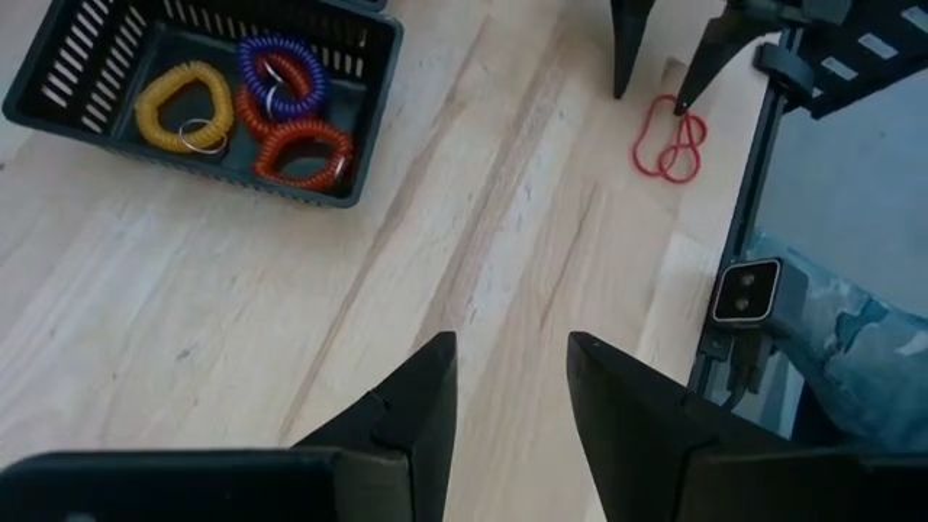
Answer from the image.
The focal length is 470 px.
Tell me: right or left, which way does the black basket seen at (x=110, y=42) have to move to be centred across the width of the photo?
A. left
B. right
B
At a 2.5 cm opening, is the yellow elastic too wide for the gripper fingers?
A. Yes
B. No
A
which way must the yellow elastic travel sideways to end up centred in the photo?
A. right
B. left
A
